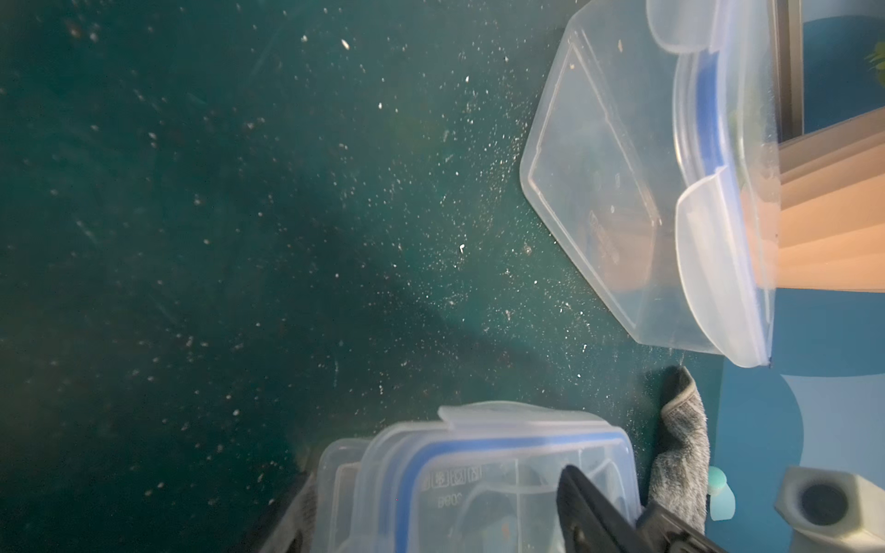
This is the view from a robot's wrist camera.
(1) Fingertips: closer than 0.57 metres to the grey cloth at (680,467)? (yes/no)
Solution: yes
